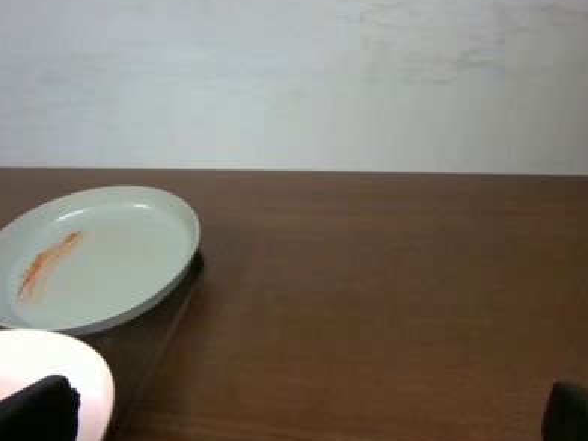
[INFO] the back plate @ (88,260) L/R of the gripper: Left.
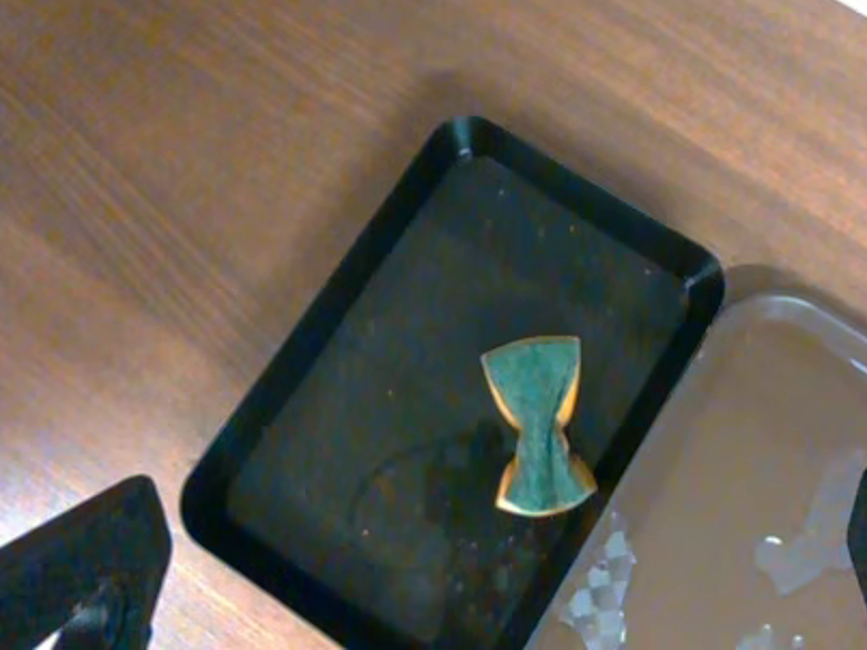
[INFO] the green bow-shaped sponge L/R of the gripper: Right.
